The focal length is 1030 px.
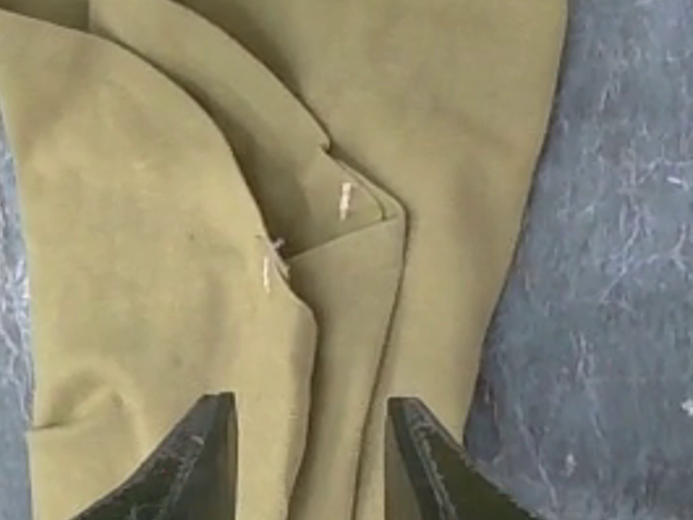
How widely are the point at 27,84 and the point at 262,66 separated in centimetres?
5.3

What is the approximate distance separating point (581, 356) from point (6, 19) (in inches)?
5.24

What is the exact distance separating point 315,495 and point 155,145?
78 millimetres

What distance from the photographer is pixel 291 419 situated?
0.629ft

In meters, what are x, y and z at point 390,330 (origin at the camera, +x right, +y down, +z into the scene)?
(0.008, 0.014, 0.197)

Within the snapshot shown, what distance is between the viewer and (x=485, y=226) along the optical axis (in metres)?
0.195

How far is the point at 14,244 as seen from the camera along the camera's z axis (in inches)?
9.11

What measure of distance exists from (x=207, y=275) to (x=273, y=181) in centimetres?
2.3

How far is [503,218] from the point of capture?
7.73 inches

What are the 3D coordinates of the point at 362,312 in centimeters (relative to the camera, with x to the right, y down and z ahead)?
(0.3, 1.0, 19.6)

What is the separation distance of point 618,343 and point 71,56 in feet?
0.408

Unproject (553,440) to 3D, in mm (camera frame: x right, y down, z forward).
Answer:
(42, 37, 209)

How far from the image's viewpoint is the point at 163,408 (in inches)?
8.03

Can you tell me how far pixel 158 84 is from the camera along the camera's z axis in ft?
0.676

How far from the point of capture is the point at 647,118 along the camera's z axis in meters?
0.196

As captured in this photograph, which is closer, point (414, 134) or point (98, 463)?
point (414, 134)

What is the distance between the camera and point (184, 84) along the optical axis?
0.207 meters

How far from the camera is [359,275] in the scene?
195 mm

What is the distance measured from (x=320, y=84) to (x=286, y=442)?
0.227 feet
